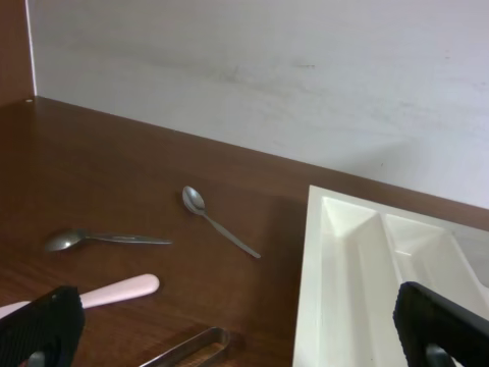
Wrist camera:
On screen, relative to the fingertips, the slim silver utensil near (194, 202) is higher.
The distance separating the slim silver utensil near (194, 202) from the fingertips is 34cm.
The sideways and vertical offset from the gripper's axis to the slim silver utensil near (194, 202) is 6cm to the left and 14cm down.
